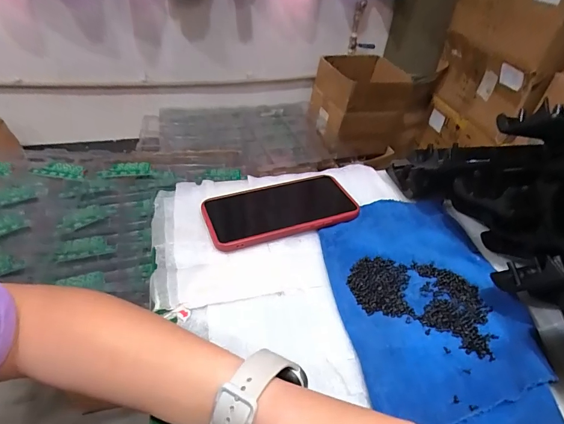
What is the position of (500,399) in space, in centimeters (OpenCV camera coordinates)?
(16.1, 13.8, 27.1)

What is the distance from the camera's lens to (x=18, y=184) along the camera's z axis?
816 mm

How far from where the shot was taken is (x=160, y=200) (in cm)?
42.0

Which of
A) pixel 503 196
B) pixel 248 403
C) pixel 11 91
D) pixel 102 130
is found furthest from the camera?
pixel 102 130

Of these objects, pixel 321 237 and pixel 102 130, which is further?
pixel 102 130

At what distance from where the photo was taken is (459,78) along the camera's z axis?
4.962 feet

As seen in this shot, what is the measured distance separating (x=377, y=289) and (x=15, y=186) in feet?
2.758

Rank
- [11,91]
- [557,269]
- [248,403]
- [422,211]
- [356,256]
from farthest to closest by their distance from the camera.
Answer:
[11,91] > [422,211] > [356,256] > [557,269] > [248,403]

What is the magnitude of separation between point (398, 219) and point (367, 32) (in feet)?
4.749

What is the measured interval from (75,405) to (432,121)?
1.634 m

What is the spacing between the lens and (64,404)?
98.4cm

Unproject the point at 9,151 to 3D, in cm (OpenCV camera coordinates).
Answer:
(-102.4, -22.8, 136.8)

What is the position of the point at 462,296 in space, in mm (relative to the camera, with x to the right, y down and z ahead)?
(166, 78, 339)

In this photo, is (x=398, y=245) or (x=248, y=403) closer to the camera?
(x=248, y=403)

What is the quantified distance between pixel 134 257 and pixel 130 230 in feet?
0.327

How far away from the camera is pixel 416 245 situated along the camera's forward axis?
0.382m

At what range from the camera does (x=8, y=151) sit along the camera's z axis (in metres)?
1.366

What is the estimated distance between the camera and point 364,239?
0.389 m

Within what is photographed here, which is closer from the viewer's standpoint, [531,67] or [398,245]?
[398,245]

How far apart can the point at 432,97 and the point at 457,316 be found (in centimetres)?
159.3

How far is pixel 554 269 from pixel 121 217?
0.778 m

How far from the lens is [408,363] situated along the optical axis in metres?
0.290

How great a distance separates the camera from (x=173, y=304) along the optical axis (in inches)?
12.81
